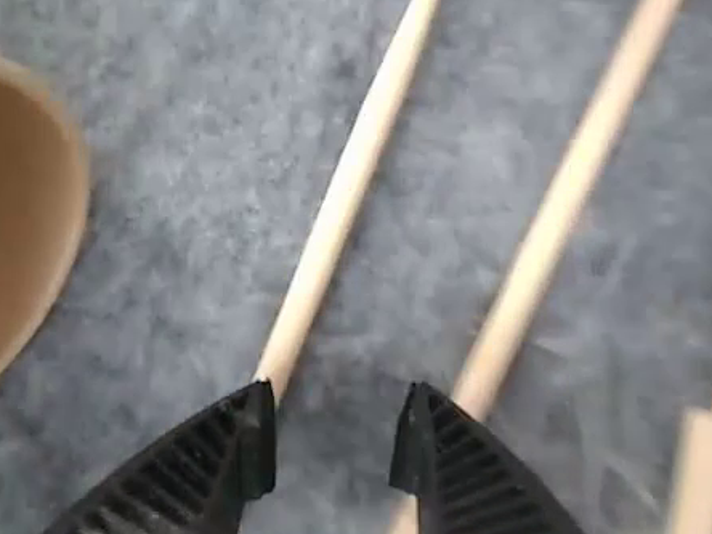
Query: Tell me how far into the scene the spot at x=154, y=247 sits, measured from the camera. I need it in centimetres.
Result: Somewhere near 13.4 centimetres.
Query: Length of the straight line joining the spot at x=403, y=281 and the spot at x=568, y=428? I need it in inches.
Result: 1.5 inches or so.
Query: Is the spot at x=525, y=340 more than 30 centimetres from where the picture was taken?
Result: No.
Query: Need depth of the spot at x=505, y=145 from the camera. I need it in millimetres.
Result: Around 126 millimetres.
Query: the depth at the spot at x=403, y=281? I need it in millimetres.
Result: I'd estimate 129 millimetres.
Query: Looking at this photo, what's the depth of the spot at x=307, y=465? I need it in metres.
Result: The spot at x=307, y=465 sits about 0.131 metres away.
